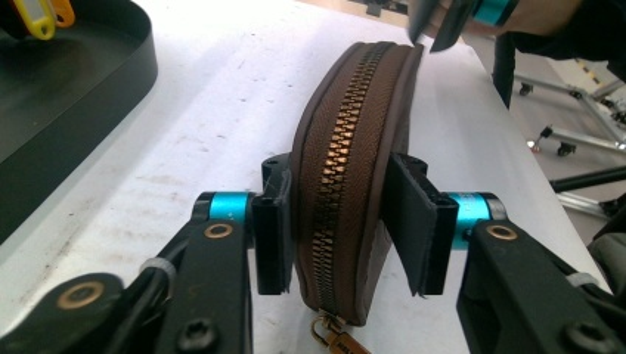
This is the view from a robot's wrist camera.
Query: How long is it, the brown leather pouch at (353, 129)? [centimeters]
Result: Roughly 9.9 cm.
